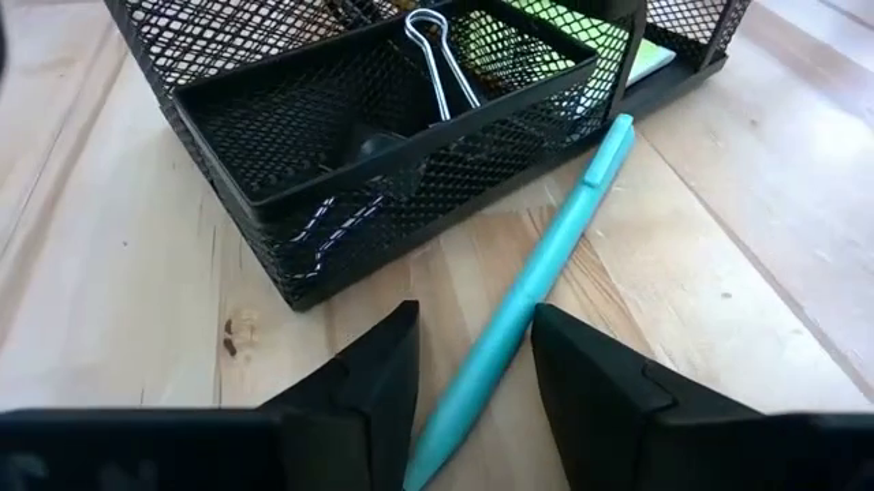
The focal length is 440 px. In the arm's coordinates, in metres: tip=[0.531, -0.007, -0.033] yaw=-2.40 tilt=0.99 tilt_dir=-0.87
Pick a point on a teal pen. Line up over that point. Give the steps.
Teal pen: pixel (526, 307)
Spot straight below the gripper: (480, 327)
Offset right in the picture ≈ 0.011 m
Offset up in the picture ≈ 0.003 m
Picture right, in the arm's axes = (cos(yaw), sin(yaw)) = (cos(-2.40), sin(-2.40)) = (-0.737, -0.675)
Picture up, in the arm's axes = (-sin(yaw), cos(yaw)) = (0.675, -0.737)
Move = offset right × picture right + offset up × picture up = 0.011 × (-0.737, -0.675) + 0.003 × (0.675, -0.737) = (-0.006, -0.010) m
Target = tip + move = (0.531, -0.007) + (-0.006, -0.010) = (0.525, -0.017) m
Distance to move = √((-0.006)² + (-0.010)²) = 0.012 m
Already lined up (within 0.02 m)? 0.012 < 0.02, so yes
